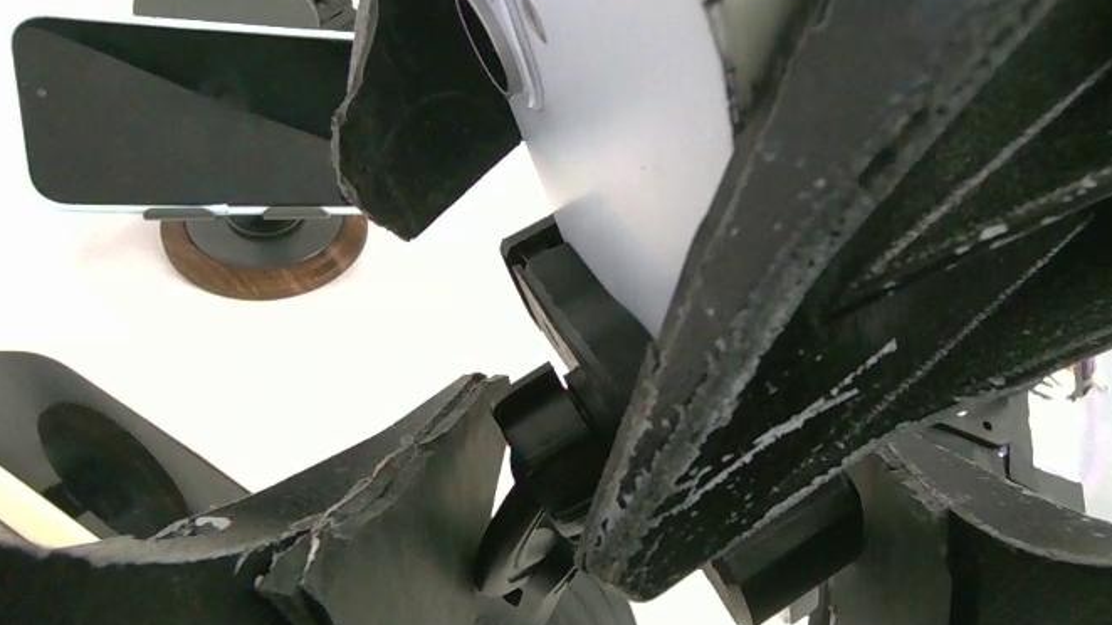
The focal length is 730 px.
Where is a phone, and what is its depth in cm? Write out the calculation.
Position in the image: (175, 110)
Opposite edges: (184, 208), (187, 22)
Span in pixels = sqrt((187 - 184)^2 + (208 - 22)^2) = 186 px
Physical span ≈ 7.3 cm
Depth = focal length * physical span / span in pixels = 730 * 7.3 / 186 = 28.7 cm
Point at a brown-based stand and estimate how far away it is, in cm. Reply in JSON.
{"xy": [251, 257], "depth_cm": 34.3}
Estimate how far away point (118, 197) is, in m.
0.283
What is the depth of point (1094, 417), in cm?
44.3
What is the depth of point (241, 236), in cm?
34.6
